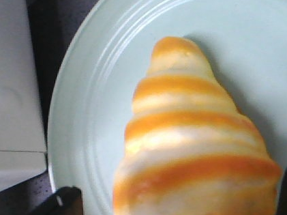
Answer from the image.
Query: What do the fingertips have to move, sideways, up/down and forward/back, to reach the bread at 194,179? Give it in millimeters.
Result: 6 millimeters to the right, then 2 millimeters up, then 15 millimeters forward
